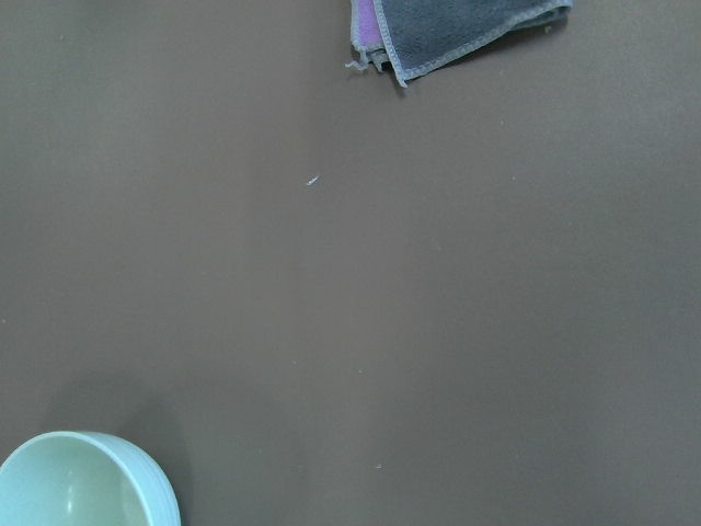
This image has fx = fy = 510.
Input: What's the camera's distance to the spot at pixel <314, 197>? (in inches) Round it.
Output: 13 in
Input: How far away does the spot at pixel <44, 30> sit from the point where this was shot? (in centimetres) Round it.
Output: 42 cm
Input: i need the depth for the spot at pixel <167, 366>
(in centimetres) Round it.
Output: 35 cm
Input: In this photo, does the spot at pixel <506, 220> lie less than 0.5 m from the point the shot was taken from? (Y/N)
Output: Y
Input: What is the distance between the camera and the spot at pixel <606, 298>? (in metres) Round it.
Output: 0.27 m
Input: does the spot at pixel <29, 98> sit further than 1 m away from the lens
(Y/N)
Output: N
